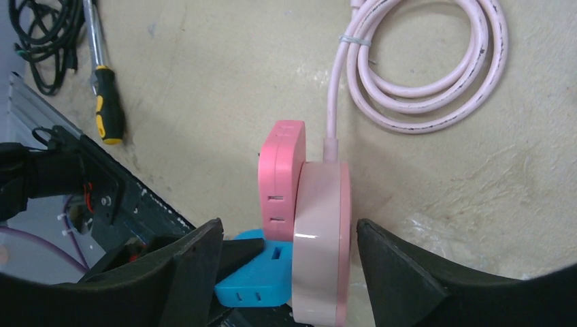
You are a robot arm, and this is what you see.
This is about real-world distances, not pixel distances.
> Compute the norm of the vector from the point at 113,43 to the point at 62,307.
roughly 16.9 inches
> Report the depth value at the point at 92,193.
roughly 16.4 inches
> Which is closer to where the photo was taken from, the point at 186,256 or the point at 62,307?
the point at 62,307
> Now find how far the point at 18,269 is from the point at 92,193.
roughly 14.9 inches
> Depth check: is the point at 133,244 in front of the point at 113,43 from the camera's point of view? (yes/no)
yes
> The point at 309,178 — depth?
roughly 6.0 inches
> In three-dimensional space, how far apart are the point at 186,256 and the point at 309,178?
roughly 3.0 inches
